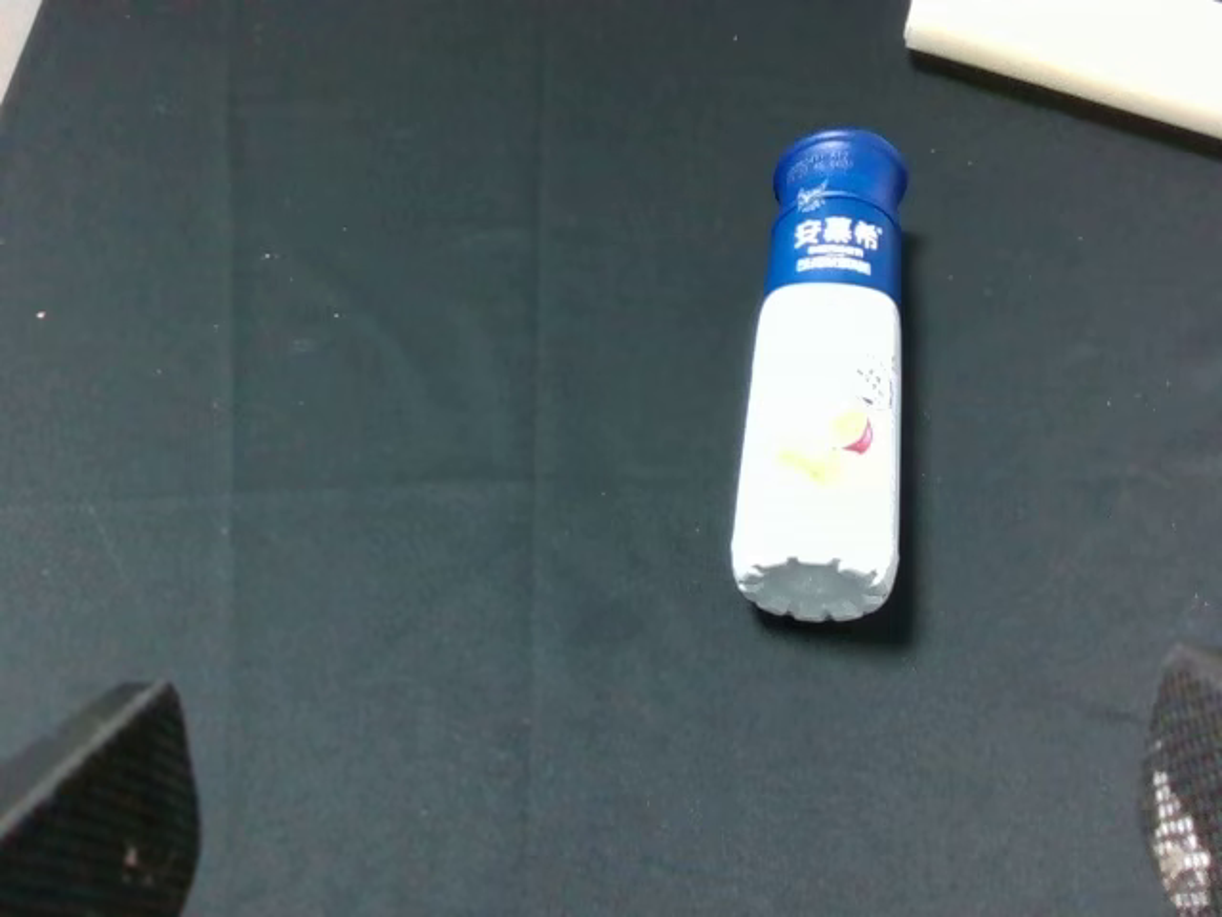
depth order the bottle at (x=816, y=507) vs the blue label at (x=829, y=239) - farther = blue label
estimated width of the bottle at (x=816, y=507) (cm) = 4.7
